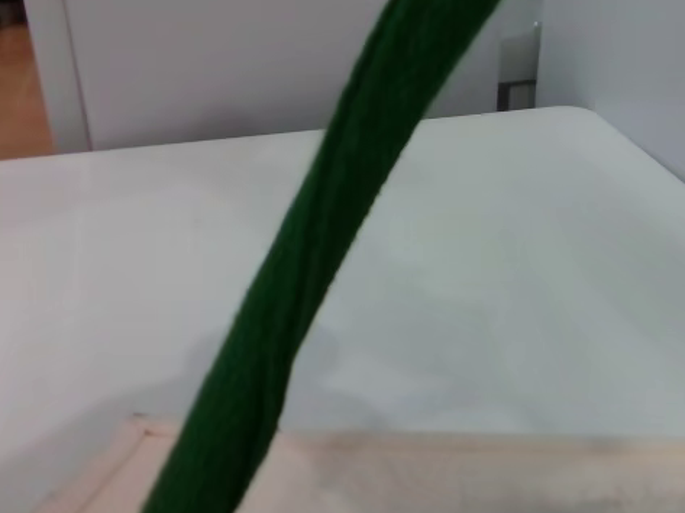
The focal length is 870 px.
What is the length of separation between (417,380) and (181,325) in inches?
6.23

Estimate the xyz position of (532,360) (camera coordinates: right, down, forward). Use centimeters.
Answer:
(11.0, 6.0, 50.3)

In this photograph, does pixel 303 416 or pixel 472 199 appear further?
pixel 472 199

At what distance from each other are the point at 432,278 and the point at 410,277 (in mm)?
15

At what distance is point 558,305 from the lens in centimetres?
55.4

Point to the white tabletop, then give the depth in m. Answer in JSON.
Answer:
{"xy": [504, 292], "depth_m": 0.570}

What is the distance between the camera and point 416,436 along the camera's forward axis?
0.447 metres

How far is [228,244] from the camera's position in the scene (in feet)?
2.117

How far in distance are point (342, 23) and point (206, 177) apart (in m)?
0.227

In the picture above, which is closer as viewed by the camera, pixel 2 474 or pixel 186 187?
pixel 2 474

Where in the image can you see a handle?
(301, 277)

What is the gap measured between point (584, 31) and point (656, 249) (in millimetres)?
340

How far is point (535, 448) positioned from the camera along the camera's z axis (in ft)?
1.425

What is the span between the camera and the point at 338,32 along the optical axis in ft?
2.853

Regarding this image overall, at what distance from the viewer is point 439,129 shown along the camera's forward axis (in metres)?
0.825

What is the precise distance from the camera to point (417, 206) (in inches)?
26.87

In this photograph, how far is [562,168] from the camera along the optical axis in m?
0.736

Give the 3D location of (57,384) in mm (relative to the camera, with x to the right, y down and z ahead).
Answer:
(-160, 73, 508)

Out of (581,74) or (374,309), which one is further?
(581,74)
